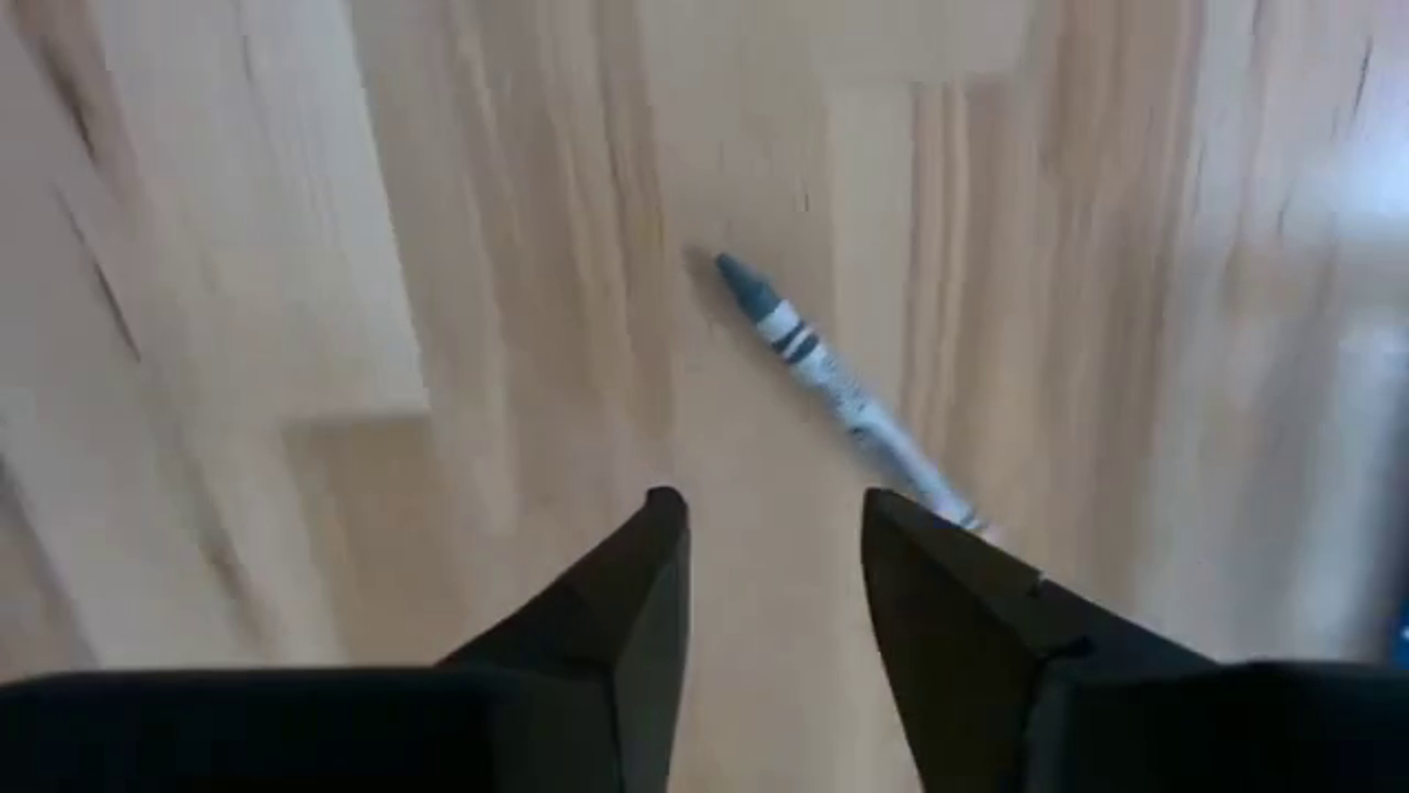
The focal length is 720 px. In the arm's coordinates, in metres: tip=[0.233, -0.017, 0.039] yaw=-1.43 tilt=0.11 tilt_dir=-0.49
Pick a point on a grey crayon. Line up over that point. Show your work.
Grey crayon: at (848, 397)
Where the gripper would land: (751, 416)
Gap right in the image ≈ 0.022 m
Gap up in the image ≈ 0.004 m
Image right, in the arm's axes = (cos(yaw), sin(yaw)) = (cos(-1.43), sin(-1.43)) = (0.140, -0.990)
Image up, in the arm's axes = (-sin(yaw), cos(yaw)) = (0.990, 0.140)
Move = gap right × image right + gap up × image up = 0.022 × (0.140, -0.990) + 0.004 × (0.990, 0.140) = (0.007, -0.021) m
New position = tip + move = (0.233, -0.017) + (0.007, -0.021) = (0.240, -0.038) m
Distance to move = √(0.007² + (-0.021)²) = 0.022 m
Lined up to begin with (within 0.02 m)? 0.022 ≥ 0.02, so no
